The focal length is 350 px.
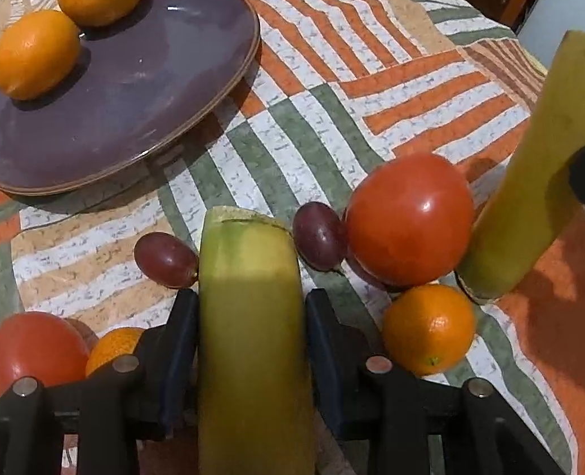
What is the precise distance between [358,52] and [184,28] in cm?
11.1

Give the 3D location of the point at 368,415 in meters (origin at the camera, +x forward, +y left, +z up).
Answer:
(0.070, -0.018, -0.040)

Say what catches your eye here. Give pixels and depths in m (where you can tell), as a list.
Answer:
- small orange (119, 348)
- big tomato (409, 219): 0.109 m

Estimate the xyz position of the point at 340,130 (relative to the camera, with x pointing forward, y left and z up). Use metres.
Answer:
(0.160, -0.024, 0.051)

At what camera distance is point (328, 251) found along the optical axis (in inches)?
5.17

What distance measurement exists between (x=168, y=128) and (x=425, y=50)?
0.572 ft

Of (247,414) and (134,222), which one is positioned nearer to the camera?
(247,414)

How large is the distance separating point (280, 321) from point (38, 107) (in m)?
0.19

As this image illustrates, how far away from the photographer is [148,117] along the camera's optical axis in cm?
15.7

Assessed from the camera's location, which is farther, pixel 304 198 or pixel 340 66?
pixel 340 66

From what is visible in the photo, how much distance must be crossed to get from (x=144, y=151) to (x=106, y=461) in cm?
11.8

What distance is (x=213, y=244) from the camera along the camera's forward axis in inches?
4.56

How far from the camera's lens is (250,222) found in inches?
4.59

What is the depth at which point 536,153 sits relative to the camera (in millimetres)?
87

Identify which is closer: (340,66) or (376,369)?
(376,369)

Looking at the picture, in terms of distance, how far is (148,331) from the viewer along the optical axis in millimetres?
95

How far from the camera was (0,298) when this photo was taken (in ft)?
0.40

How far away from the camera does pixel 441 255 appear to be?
0.367 feet
